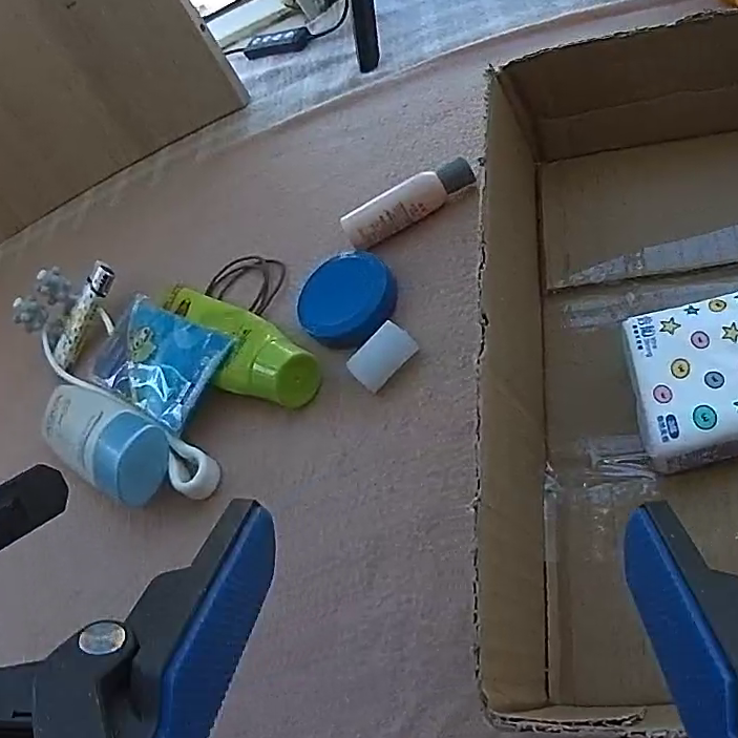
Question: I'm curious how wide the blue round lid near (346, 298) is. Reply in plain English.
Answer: Measured across, the blue round lid near (346, 298) comes to 1.9 in.

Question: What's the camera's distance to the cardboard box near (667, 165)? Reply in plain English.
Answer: The depth at the cardboard box near (667, 165) is 11.1 in.

